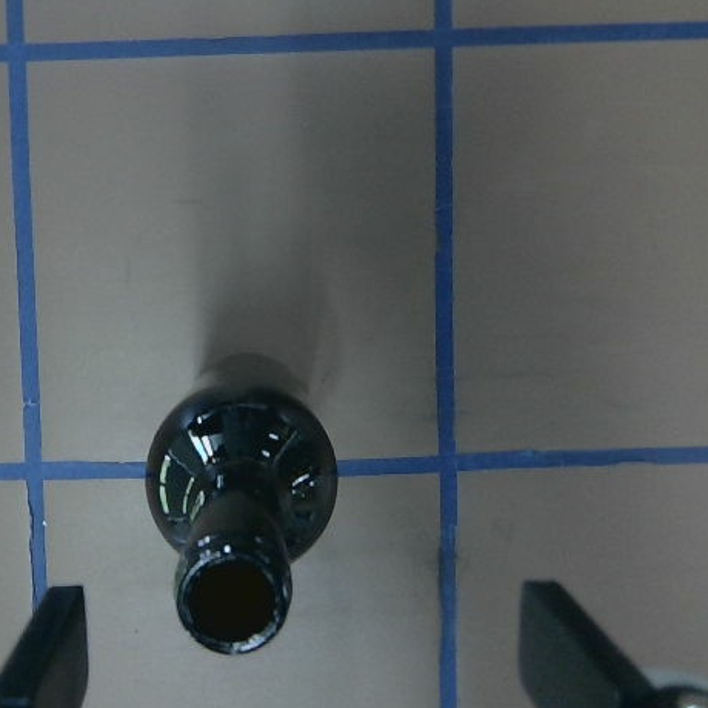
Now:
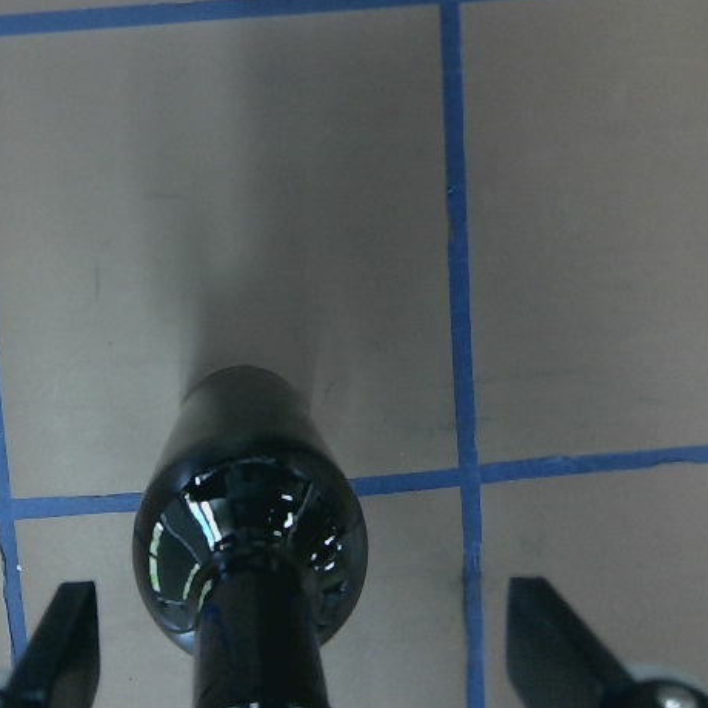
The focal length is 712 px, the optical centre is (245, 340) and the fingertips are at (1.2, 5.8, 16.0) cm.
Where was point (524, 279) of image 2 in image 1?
[502, 289]
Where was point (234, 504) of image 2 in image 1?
[229, 438]
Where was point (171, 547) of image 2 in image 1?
[176, 474]
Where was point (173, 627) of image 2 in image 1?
[180, 541]
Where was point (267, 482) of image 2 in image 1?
[258, 423]
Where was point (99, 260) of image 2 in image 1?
[131, 255]
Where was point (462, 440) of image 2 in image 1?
[442, 431]
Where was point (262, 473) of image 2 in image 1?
[255, 416]
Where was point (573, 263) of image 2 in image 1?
[547, 278]
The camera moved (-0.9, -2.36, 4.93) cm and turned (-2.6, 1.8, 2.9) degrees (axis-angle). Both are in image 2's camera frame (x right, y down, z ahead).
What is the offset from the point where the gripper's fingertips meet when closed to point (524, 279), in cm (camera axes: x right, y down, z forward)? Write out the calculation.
In image 1: (502, 289)
Lens distortion: small
With the camera's turn undone = (502, 289) rotated by (2.6, -1.8, -2.9) degrees = (474, 245)
Disparity in x = 474 - 524 = -50 px
Pixels from centre = 474 - 245 = 229 px
Depth = (focal length * move right - pixels from centre * move ahead) / disparity = (712 * (-0.9) - 229 * 4.93) / (-50) = (-640.8 - 1128.97) / (-50) = -1769.77 / (-50) = 35.4 cm
Right of the camera = (x - centre x) * depth / focal length = (524 - 245) * 35.4 / 712 = 13.9 cm
Down from the camera = (y - centre y) * depth / focal length = (279 - 340) * 35.4 / 712 = -3.0 cm
Offset = (right, down, depth) - fingertips = (13.9, -3.0, 35.4) - (1.2, 5.8, 16.0) = (12.7, -8.8, 19.4) cm
Is that point where the fingertips would close? no
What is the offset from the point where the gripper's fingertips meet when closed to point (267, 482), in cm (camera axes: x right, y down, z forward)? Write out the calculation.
In image 1: (258, 423)
Lens distortion: small
With the camera's turn undone = (258, 423) rotated by (2.6, -1.8, -2.9) degrees = (239, 390)
Disparity in y = 390 - 482 = -92 px
Pixels from centre = 390 - 340 = 50 px
Depth = (focal length * move down - pixels from centre * move ahead) / disparity = (712 * (-2.36) - 50 * 4.93) / (-92) = (-1680.32 - 246.5) / (-92) = -1926.82 / (-92) = 20.9 cm
Right of the camera = (x - centre x) * depth / focal length = (267 - 245) * 20.9 / 712 = 0.6 cm
Down from the camera = (y - centre y) * depth / focal length = (482 - 340) * 20.9 / 712 = 4.2 cm
Offset = (right, down, depth) - fingertips = (0.6, 4.2, 20.9) - (1.2, 5.8, 16.0) = (-0.6, -1.6, 4.9) cm
Is that point where the fingertips would close? no
